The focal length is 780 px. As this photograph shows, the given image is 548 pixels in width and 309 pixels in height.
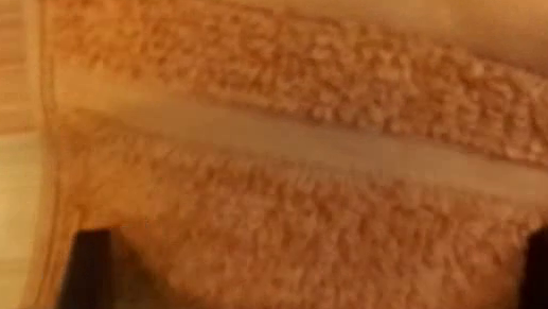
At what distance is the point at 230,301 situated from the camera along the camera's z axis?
0.156 metres

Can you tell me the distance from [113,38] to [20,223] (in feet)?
0.169

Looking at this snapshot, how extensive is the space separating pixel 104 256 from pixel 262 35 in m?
0.050

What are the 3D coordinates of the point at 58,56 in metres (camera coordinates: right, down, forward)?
(-0.043, -0.020, 0.152)

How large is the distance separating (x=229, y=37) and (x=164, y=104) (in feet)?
0.060

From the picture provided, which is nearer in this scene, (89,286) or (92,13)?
(89,286)

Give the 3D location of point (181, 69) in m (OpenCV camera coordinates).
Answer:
(-0.018, -0.016, 0.148)

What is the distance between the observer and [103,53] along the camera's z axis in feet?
0.492

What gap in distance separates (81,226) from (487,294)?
81 millimetres

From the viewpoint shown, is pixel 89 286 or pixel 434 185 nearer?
pixel 89 286

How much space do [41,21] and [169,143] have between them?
3.5cm

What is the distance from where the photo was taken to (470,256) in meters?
0.154

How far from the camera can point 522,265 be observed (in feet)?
0.508

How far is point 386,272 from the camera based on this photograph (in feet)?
0.506

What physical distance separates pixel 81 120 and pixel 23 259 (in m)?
0.041

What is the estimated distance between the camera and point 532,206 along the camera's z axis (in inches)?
6.02

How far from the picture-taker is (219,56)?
147mm

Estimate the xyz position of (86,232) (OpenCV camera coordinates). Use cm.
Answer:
(-3.6, 1.5, 14.6)

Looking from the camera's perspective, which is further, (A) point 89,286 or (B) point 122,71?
(B) point 122,71

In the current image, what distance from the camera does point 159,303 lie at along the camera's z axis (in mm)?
157

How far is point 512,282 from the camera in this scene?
0.155m
